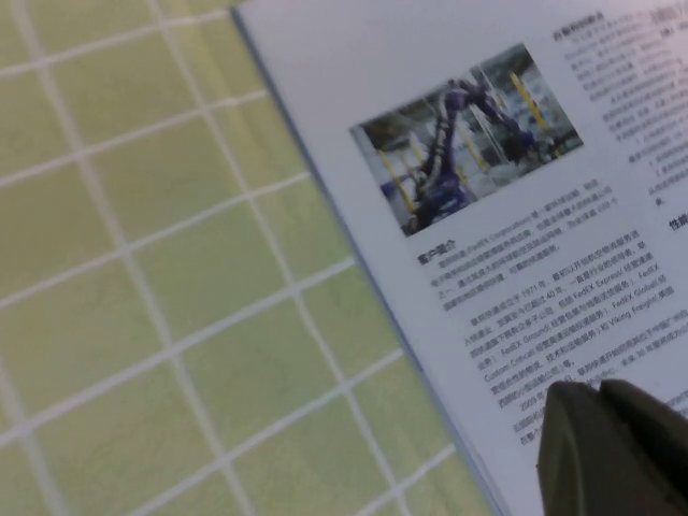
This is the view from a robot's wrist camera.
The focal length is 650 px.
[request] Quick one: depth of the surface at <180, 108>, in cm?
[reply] 29.3 cm.
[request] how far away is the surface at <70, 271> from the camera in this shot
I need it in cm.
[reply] I'd say 25.4 cm.
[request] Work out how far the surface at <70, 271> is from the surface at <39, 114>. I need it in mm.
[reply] Just about 71 mm.
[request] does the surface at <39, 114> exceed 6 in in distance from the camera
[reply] yes
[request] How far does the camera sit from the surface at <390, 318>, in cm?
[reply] 28.5 cm.
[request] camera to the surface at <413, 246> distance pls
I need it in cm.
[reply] The surface at <413, 246> sits about 30.1 cm away.
